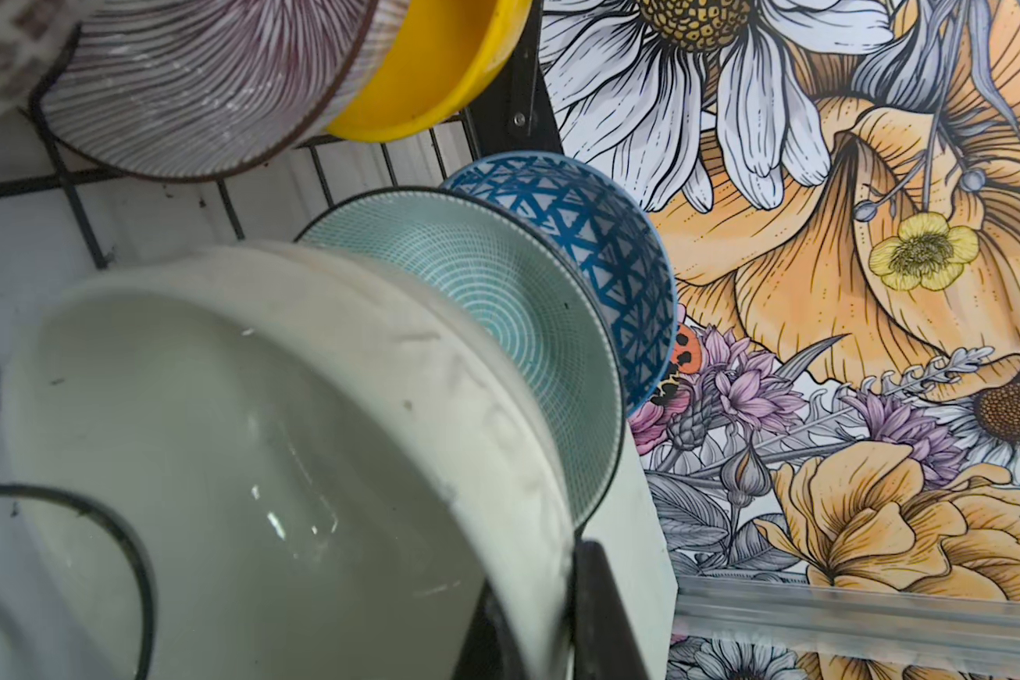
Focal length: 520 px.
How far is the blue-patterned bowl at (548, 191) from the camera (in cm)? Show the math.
Physical span ≈ 9.9 cm
Opposite edges: (505, 153), (669, 352)
Apparent span = √((669 − 505)² + (352 − 153)²) = 258 px
Distance = focal length × physical span ÷ apparent span = 520 × 9.9 ÷ 258 = 20.0 cm
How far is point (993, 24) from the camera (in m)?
0.321
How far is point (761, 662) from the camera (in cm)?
52.2
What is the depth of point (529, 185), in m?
0.215
